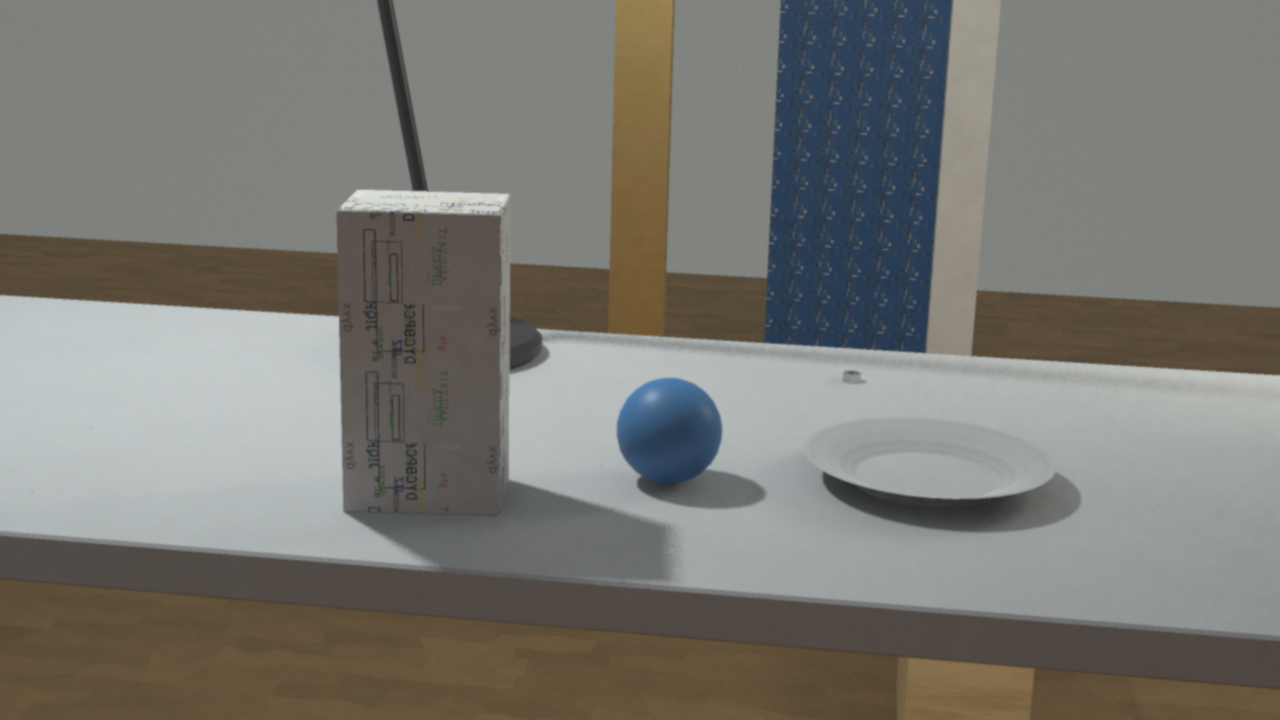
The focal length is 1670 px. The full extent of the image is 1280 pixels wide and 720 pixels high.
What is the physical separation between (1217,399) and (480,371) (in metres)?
0.609

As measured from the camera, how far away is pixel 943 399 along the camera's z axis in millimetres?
1248

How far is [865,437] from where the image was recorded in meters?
1.117

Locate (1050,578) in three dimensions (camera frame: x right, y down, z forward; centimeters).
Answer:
(22.7, 12.1, 92.4)

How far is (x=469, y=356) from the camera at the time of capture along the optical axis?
0.966 meters

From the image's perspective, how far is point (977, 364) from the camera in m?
1.344

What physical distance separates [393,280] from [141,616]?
7.239ft

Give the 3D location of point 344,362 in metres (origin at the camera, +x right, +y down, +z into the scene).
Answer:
(-0.171, 0.001, 0.967)

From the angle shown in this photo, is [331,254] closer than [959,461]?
No

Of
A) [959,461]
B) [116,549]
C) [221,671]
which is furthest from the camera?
[221,671]

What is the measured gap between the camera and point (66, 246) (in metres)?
5.894

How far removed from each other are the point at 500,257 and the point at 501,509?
15.8cm

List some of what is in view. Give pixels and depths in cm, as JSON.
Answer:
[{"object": "ball", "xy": [669, 430], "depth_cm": 101.8}]

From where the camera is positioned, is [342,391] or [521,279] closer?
[342,391]

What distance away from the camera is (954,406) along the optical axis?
4.041 feet

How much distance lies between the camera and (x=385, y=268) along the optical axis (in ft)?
3.123

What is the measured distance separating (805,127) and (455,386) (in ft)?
10.528

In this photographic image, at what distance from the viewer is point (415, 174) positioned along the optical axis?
1.299 meters
